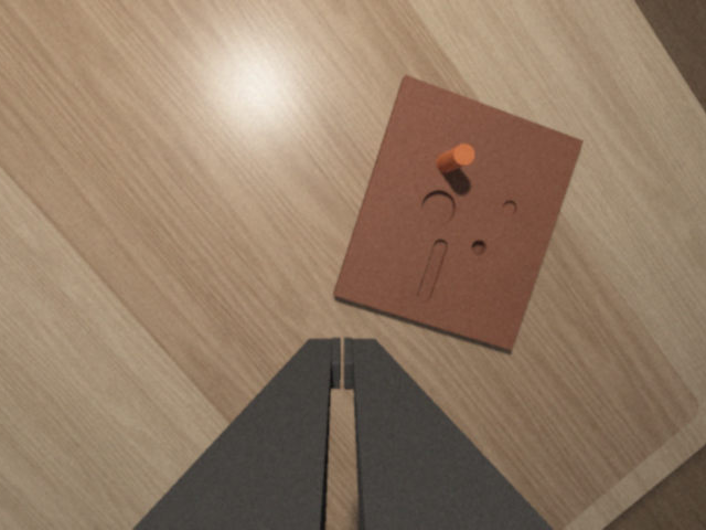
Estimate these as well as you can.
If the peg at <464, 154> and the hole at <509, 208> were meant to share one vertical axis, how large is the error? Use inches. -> 2.3 in
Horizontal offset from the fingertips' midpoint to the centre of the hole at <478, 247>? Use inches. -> 4.9 in
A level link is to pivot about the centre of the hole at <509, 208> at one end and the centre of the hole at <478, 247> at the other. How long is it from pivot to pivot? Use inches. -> 1.5 in
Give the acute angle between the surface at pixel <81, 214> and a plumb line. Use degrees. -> 90°
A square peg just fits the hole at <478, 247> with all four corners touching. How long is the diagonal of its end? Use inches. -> 0.5 in
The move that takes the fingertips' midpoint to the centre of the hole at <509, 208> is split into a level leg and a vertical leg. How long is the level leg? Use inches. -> 6.1 in
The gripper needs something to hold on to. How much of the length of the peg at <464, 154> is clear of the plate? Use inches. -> 1.5 in
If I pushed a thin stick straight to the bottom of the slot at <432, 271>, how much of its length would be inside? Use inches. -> 0.2 in
